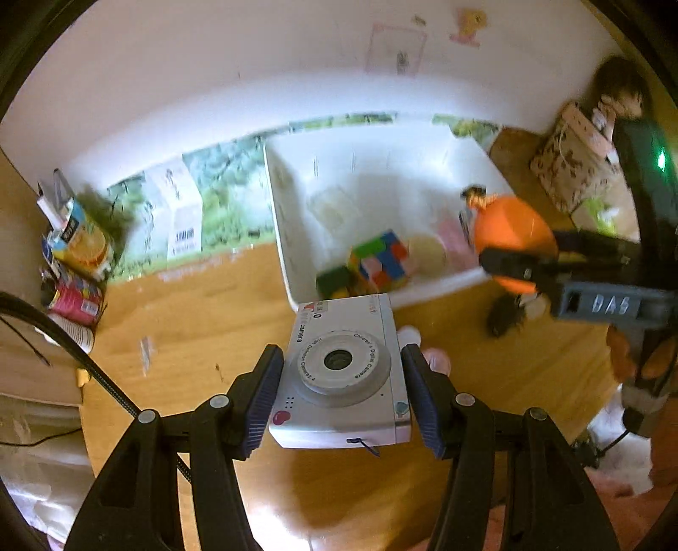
**Question:** what depth is the bin at (279, 220) at
In centimeters, please.
**Answer:** 25.9

**Question:** Give me the depth of the table at (203, 322). In centimeters, please.
**Answer:** 28.7

**Question:** Point (440, 357) or point (387, 339): which one is farther away from the camera?
**Answer:** point (440, 357)

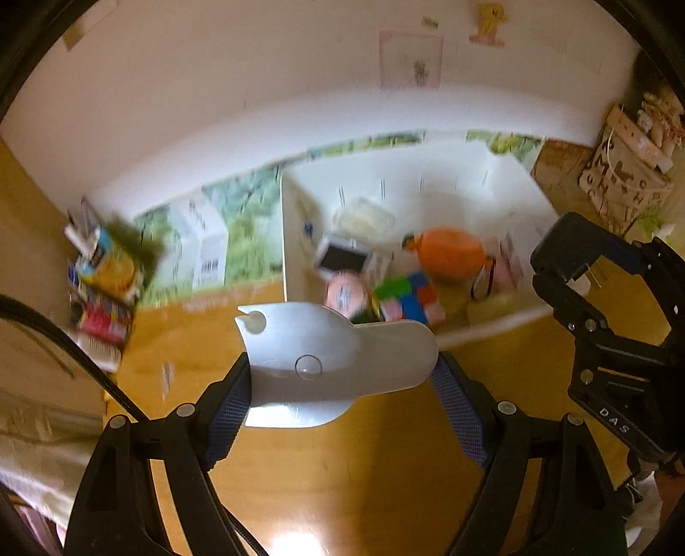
**Question:** what depth is the wooden table at (351, 479) at
In centimeters, please.
**Answer:** 21.7

**Question:** Give me the depth of point (519, 362). In centimeters, please.
**Answer:** 24.5

**Question:** Point (227, 138) or point (244, 414): which one is farther away from the camera?
**Answer:** point (227, 138)

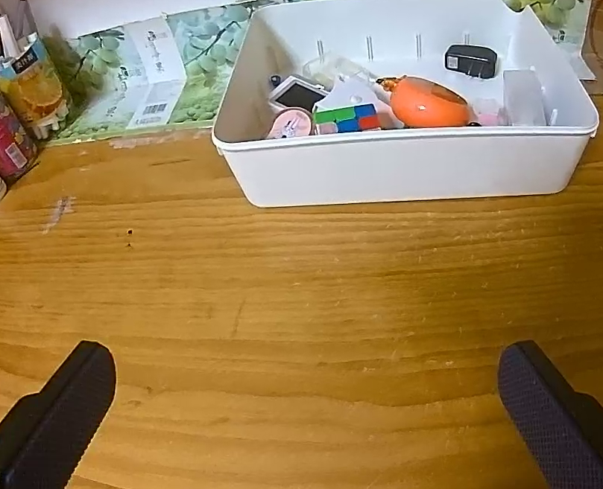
**Question:** what depth is point (97, 135) at
In centimeters, please.
**Answer:** 53.2

**Question:** Give me the depth of the black adapter at (470, 61). In centimeters, please.
**Answer:** 46.0

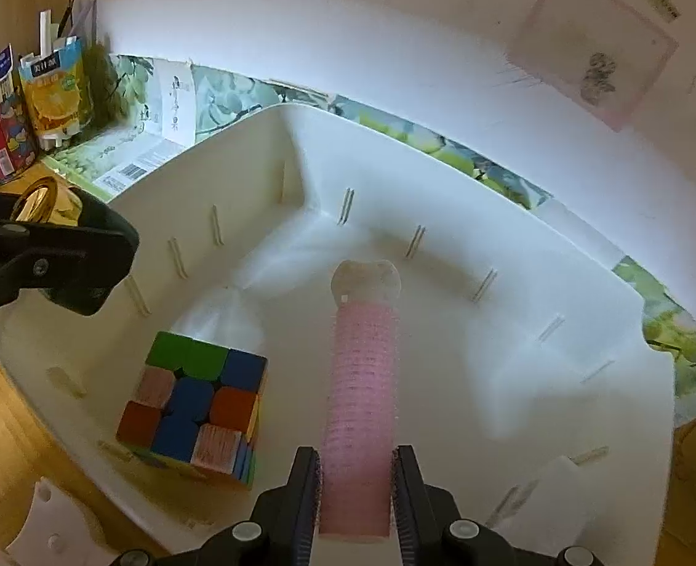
**Question:** what depth is point (537, 402) at
In centimeters, please.
**Answer:** 23.0

**Question:** Give me the depth of the pink hair roller at (360, 406). In centimeters, please.
**Answer:** 11.2

